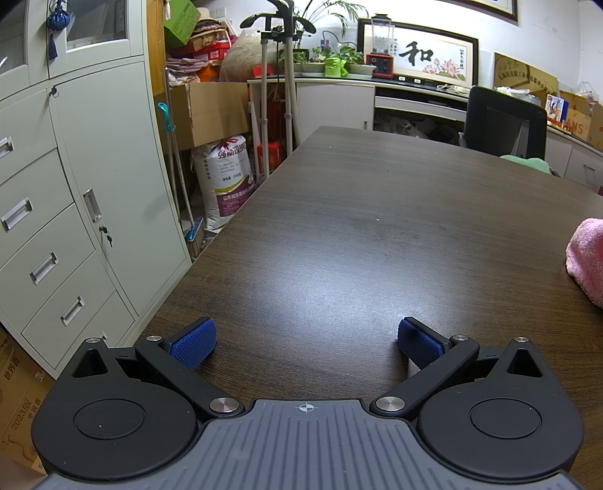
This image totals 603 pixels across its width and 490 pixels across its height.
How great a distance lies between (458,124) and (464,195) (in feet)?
4.687

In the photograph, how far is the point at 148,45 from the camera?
1.025 metres

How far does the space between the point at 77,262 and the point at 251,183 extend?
1126 mm

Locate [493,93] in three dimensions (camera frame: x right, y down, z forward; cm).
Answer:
(86.3, -73.9, 92.6)

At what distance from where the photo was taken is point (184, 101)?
1062 mm

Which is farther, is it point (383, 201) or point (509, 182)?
point (509, 182)

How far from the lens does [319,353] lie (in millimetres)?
144

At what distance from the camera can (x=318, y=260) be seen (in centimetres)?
20.4

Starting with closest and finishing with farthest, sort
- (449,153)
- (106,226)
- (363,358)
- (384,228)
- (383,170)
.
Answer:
(363,358) → (384,228) → (383,170) → (449,153) → (106,226)

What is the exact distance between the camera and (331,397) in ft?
0.404

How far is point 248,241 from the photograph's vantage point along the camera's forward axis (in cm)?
22.3

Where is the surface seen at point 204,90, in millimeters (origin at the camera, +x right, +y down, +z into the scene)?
(-498, -790, 1136)

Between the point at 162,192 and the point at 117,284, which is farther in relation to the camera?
the point at 162,192

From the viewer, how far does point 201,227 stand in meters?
1.467

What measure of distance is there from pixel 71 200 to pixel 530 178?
3.645 ft

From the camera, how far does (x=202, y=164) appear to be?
1.386 metres

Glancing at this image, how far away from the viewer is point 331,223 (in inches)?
9.55

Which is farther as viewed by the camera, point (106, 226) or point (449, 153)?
point (106, 226)

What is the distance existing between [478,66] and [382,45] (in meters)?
0.708

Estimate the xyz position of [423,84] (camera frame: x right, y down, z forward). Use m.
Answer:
(0.703, -1.013, 1.367)

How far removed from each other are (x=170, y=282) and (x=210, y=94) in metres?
0.924

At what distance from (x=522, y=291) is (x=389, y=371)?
136 mm

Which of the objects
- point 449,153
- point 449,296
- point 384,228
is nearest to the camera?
point 449,296
